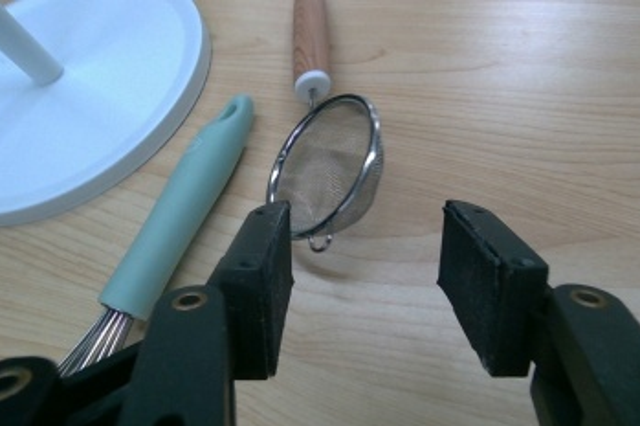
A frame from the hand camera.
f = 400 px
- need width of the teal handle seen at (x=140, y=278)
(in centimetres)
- Around 2.3 centimetres across.
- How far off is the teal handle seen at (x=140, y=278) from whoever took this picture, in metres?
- Roughly 0.169 metres from the viewpoint.
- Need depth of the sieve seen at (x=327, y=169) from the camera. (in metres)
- Looks like 0.204 metres.
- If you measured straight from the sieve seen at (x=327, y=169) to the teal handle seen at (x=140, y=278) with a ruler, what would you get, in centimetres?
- roughly 10.0 centimetres
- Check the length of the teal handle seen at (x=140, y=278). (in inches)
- 4.8 inches or so.
